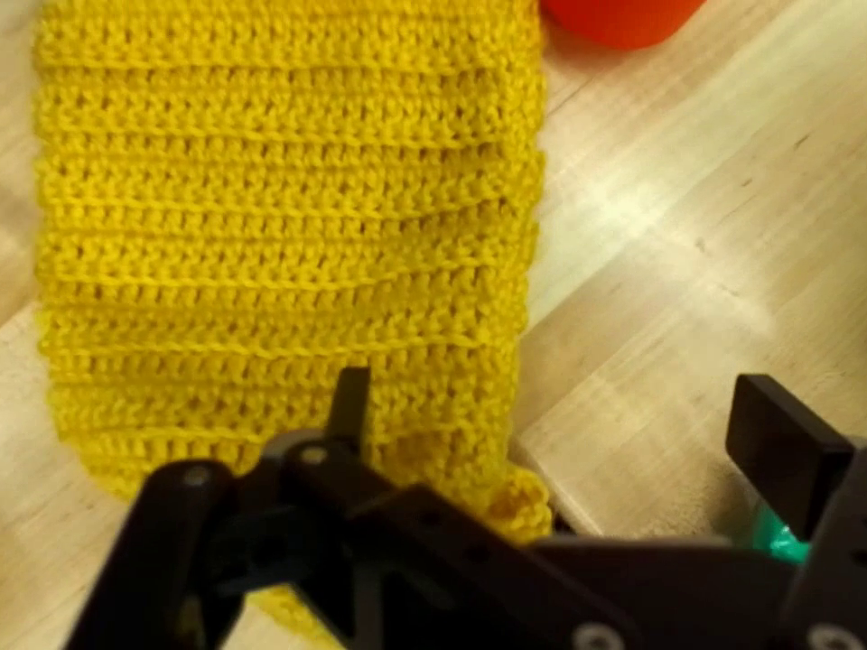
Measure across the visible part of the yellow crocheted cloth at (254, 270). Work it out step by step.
True size ≈ 15.9 cm
Edges: (37, 273), (526, 267)
Size in pixels = √((526 - 37)² + (273 - 267)²) = 489 px
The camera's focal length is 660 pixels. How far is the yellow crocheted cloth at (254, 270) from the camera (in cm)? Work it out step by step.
Depth = focal length · true size / size in pixels = 660 · 15.9 / 489 = 21.5 cm
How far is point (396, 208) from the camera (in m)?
0.217
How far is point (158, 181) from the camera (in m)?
0.217
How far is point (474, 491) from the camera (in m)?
0.202
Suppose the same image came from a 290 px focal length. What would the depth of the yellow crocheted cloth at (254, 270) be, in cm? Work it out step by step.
Depth = focal length · true size / size in pixels = 290 · 15.9 / 489 = 9.4 cm
